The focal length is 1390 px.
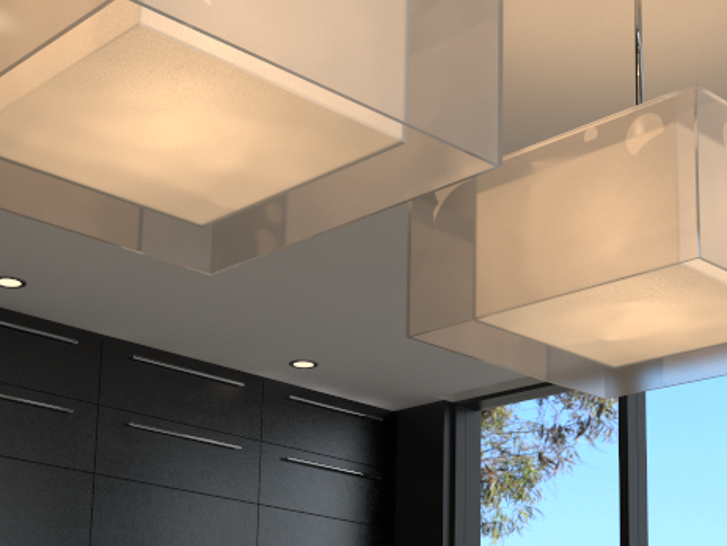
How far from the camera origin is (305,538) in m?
5.07

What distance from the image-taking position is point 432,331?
7.70 ft

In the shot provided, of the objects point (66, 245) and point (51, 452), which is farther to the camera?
point (51, 452)

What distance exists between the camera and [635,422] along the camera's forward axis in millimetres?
4875

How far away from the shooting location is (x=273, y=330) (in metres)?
4.60

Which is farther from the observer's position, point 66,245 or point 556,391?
point 556,391

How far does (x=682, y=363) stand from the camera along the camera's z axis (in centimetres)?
255

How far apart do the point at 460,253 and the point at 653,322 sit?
1.11 feet

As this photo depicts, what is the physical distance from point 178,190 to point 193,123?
20 centimetres

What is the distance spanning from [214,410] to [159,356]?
11.4 inches

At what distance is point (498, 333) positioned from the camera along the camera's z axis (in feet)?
8.10

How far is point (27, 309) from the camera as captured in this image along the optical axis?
443cm

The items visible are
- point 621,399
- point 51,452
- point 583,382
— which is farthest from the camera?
point 621,399

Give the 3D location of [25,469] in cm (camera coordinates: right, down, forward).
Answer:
(-107, 62, 430)

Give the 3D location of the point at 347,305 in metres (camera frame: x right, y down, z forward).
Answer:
(-0.05, 0.10, 4.35)

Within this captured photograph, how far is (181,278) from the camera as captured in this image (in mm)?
4133

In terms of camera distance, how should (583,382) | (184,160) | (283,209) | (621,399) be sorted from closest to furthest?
(184,160), (283,209), (583,382), (621,399)

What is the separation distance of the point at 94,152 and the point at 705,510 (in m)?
3.36

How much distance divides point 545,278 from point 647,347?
15.8 inches

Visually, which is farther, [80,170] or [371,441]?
[371,441]

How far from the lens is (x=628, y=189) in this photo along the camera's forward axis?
206 cm

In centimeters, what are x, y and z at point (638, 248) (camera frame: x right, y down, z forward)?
(38, -3, 202)

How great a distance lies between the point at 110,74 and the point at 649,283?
3.13 ft
